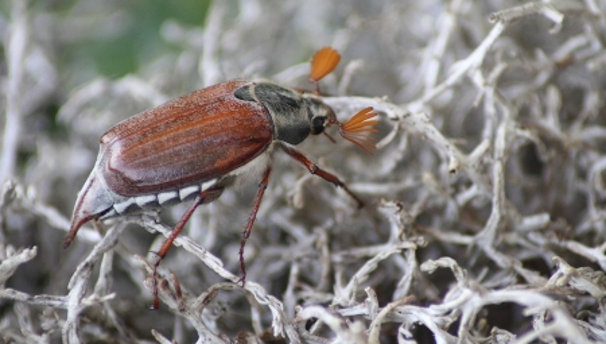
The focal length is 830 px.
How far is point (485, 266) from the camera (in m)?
0.078
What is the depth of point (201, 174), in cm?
7.5
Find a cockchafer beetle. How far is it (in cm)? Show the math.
Position in the image: (209, 150)
Opposite edges: (77, 201), (371, 109)
Span in pixels = √((371 − 77)² + (201 − 109)²) = 308 px
True span ≈ 2.8 cm
Distance = focal length × true span / span in pixels = 830 × 2.8 / 308 = 7.5 cm
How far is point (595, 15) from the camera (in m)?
0.080
